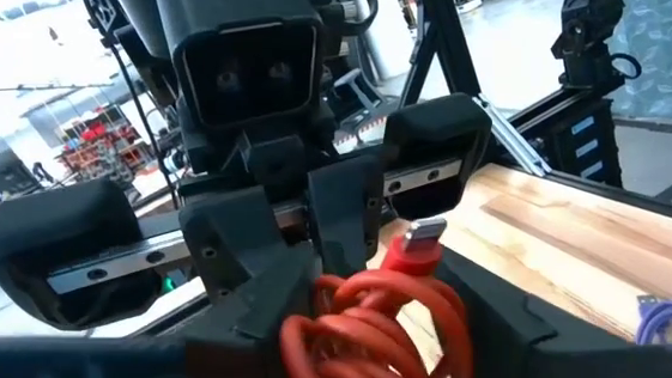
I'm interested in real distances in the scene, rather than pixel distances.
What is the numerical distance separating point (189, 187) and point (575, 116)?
68.9 centimetres

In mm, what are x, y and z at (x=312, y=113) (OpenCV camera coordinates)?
(-10, -31, 162)

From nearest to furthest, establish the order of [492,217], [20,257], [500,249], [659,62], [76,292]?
[20,257] → [76,292] → [500,249] → [492,217] → [659,62]

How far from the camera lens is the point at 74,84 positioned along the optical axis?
4419 millimetres

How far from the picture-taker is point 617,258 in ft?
1.167

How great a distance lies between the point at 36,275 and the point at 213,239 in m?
0.060

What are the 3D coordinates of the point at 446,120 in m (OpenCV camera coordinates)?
(0.046, -0.028, 0.161)

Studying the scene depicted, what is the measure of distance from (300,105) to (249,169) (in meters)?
0.033

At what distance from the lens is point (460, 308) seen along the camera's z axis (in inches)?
3.08

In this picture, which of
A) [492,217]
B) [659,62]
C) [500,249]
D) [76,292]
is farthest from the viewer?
[659,62]

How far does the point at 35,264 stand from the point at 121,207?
1.22 inches

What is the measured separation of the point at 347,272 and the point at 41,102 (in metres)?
5.374

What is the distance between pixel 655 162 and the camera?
1.780 meters

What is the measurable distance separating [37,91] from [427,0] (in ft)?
16.732

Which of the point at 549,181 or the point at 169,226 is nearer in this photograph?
the point at 169,226

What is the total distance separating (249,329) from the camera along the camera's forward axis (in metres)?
0.061

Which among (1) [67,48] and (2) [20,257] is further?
(1) [67,48]

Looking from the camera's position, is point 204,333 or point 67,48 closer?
point 204,333

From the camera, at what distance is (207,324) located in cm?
6.2

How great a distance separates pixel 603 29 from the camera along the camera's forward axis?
62.8 centimetres

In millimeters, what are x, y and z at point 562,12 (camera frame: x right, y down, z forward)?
(386, -301, 657)

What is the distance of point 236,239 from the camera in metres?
0.129

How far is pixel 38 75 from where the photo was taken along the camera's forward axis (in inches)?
167.26
